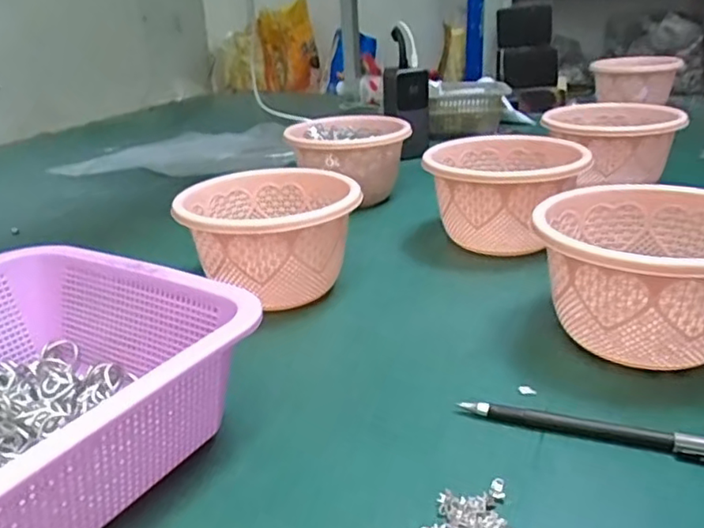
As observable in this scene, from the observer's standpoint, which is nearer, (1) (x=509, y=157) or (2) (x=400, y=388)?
(2) (x=400, y=388)

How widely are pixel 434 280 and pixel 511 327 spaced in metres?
0.085

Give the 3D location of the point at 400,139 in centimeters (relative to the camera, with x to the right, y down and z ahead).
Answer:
(5.4, -13.9, 69.7)

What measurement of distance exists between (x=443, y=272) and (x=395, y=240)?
4.14 inches

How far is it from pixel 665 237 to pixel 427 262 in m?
0.195

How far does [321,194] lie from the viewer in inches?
21.51

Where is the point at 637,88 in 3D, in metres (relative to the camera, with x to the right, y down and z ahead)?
(0.516, -0.317, 1.135)

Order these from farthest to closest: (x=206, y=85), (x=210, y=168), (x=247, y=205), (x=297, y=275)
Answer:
(x=206, y=85)
(x=210, y=168)
(x=247, y=205)
(x=297, y=275)

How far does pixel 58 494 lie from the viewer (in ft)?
0.900

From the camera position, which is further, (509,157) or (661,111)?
(661,111)

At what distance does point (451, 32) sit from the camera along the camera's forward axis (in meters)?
2.117

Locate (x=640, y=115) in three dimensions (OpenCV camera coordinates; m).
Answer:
(0.349, -0.179, 0.759)

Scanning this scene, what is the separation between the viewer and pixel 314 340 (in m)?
0.456

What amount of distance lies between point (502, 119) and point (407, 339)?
0.714 m

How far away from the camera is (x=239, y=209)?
55.3cm

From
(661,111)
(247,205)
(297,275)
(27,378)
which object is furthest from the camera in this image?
(661,111)

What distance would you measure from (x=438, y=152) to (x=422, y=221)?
0.080 metres

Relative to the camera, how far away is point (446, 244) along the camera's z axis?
0.597 meters

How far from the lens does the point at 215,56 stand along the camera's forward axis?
2377mm

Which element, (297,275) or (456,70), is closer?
(297,275)

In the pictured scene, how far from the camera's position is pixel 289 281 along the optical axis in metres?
0.471

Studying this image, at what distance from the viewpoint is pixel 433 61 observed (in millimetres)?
2334

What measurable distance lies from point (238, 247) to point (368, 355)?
12.3 centimetres
